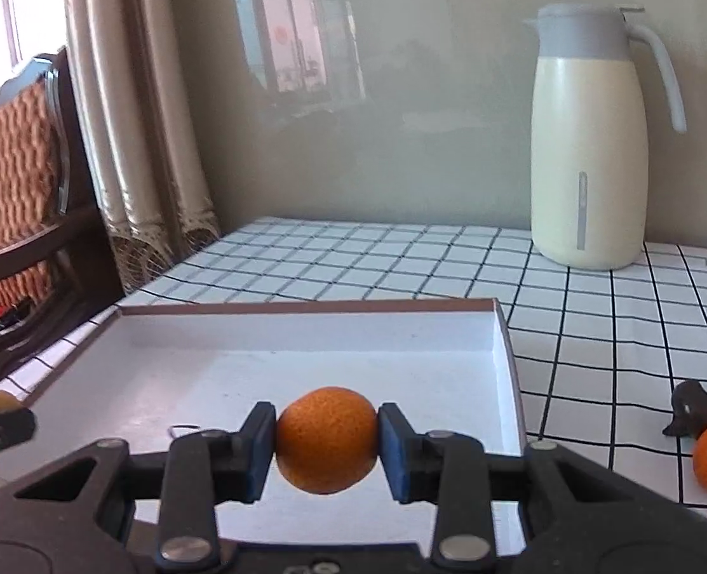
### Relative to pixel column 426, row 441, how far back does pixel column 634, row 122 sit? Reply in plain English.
Something like 11.3 in.

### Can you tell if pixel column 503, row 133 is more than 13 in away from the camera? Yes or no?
Yes

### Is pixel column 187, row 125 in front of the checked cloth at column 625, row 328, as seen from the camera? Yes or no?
No

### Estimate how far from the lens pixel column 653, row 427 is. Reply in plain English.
Pixel column 653, row 427 sits about 9.9 in away.

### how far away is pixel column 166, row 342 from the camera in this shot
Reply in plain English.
About 15.7 in from the camera.

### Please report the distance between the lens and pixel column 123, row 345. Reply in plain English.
I'd estimate 15.5 in.

